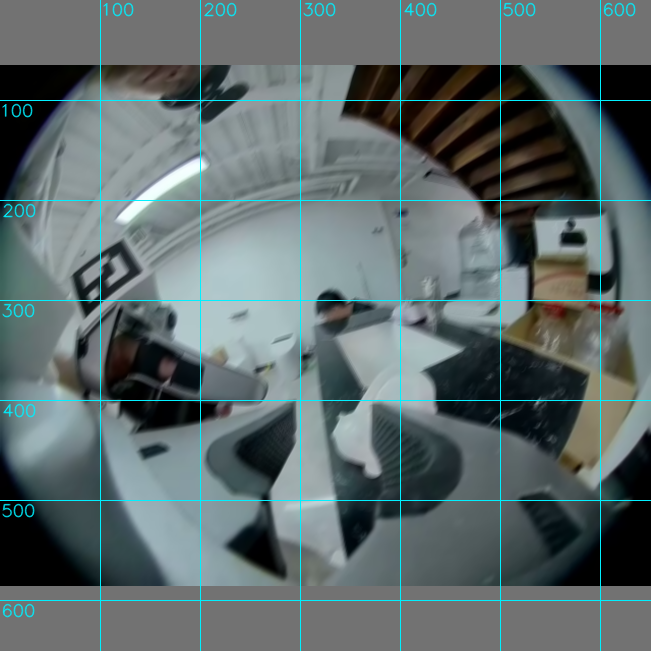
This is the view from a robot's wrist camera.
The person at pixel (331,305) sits 3 feet from the camera.
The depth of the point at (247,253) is 7 feet.
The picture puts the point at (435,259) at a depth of 8 feet.
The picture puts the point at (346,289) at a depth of 8 feet.
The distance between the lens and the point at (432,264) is 8 feet.
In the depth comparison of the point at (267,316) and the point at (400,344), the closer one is the point at (400,344).
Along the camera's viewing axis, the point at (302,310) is 8 feet out.
